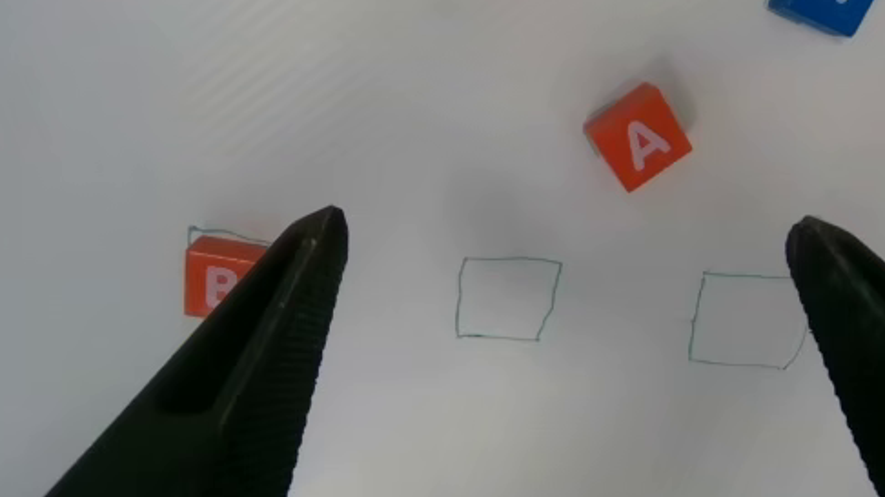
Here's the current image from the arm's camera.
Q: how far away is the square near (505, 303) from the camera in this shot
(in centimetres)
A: About 25.9 cm.
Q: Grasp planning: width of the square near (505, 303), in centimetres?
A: 4.2 cm, roughly.
